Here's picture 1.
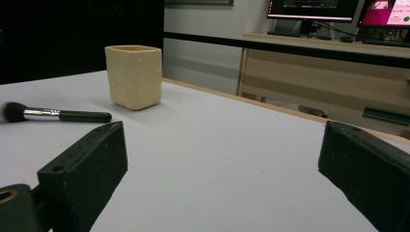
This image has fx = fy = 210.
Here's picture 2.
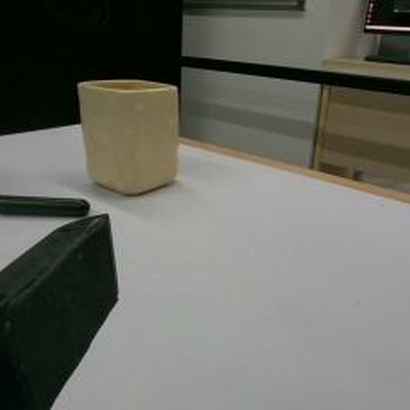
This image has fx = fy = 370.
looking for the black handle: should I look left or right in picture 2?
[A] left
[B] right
A
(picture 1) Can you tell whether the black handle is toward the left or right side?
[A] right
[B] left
B
